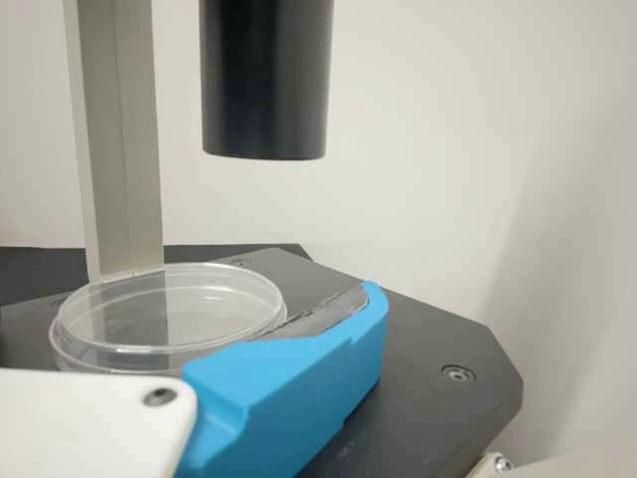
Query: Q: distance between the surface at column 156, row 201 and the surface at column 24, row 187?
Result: 78.8 cm
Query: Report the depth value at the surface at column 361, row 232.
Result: 78.2 cm
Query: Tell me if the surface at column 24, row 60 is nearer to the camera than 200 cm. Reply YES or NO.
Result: YES
